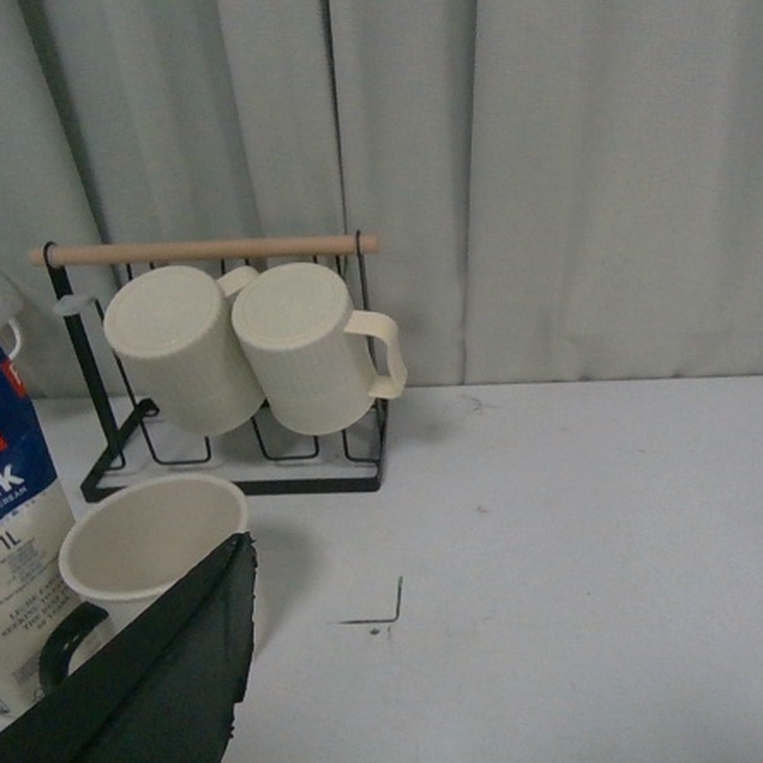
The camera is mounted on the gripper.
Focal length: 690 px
Relative to the jaws, the side-to-side position of the cup at pixel <300, 328> is 100 millimeters left.
Counting only the direction the gripper points, the cup at pixel <300, 328> is ahead of the jaw tips by 298 millimeters.
